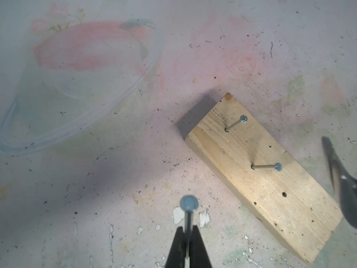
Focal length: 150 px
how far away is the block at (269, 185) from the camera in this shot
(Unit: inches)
6.7in
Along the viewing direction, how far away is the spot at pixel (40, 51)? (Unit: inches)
9.4in
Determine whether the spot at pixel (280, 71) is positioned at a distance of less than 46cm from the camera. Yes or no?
yes
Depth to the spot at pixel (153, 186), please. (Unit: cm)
20.6cm
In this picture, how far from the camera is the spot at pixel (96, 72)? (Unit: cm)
23.6cm
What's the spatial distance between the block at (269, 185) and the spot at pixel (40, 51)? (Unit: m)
0.360m
